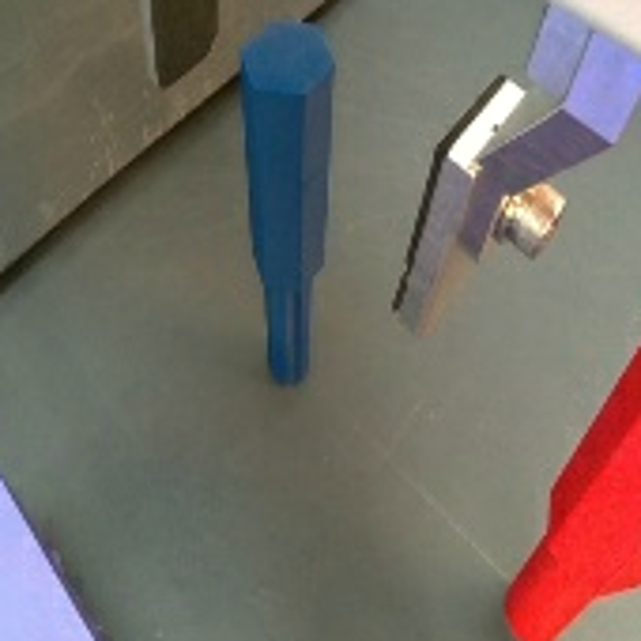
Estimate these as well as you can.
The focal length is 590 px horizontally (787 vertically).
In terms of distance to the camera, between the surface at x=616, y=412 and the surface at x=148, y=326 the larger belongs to the surface at x=148, y=326.
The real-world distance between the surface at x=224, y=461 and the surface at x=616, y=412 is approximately 121 mm.
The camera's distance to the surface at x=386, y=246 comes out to 244 mm.
